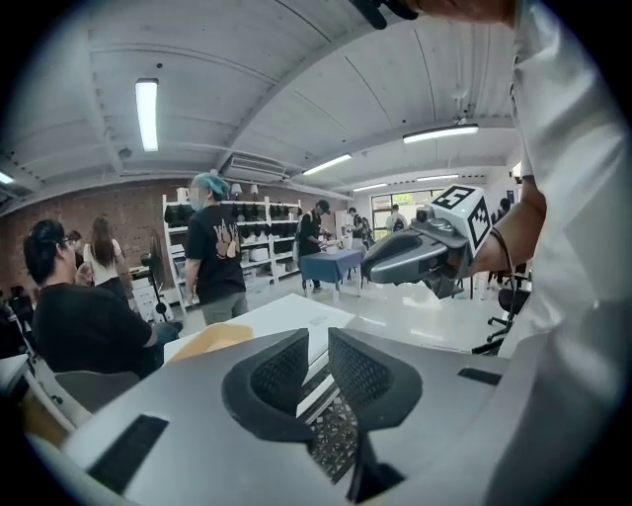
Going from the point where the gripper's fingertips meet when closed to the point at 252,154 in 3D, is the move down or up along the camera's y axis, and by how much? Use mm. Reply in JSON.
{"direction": "up", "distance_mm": 1970}

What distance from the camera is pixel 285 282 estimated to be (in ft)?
11.617

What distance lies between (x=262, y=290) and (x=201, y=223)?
8.134ft

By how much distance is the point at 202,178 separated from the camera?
73.2 centimetres

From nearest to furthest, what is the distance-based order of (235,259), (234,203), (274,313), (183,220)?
(274,313) < (235,259) < (183,220) < (234,203)

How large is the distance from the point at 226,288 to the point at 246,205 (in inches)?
100.61

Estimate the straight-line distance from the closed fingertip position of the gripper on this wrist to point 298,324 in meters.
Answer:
0.291

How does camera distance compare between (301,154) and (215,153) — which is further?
(301,154)

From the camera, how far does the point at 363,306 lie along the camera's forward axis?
2.208 m

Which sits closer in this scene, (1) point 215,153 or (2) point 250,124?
(2) point 250,124

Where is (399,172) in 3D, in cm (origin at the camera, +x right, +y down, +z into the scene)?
(251.8, -250.7, 380.5)

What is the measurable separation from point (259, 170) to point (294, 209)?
1.400 meters

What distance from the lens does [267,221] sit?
3.286 metres

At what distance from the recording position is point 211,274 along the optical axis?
795mm

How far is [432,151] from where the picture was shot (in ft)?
8.550

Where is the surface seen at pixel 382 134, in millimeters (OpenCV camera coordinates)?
(1272, -2303, 2240)

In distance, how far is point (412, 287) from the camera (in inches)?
102.15

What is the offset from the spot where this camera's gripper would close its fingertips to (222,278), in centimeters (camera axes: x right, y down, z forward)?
(-59.0, 8.9, 72.5)

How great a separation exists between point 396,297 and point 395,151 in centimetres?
329.5

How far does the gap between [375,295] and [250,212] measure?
9.855 ft

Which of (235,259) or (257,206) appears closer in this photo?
(235,259)

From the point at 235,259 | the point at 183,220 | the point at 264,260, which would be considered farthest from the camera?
the point at 264,260

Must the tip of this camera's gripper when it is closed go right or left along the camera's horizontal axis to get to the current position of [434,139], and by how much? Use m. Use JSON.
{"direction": "right", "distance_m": 2.434}

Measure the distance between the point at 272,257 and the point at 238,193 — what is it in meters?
1.608

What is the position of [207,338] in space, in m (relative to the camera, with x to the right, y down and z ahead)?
(-0.235, 0.181, 0.257)

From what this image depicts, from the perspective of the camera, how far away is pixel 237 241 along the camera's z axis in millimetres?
945

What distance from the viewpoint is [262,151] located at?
2.689 metres
